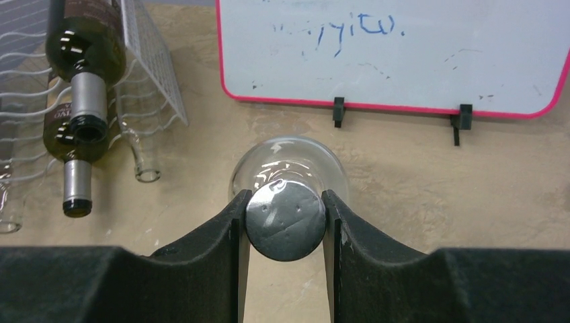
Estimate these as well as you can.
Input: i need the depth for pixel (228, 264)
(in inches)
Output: 3.3
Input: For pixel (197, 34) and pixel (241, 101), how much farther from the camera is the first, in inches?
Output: 4.2
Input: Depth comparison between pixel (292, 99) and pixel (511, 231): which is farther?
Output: pixel (292, 99)
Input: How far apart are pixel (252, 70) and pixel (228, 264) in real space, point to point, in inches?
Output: 14.4
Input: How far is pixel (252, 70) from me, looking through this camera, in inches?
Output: 16.1
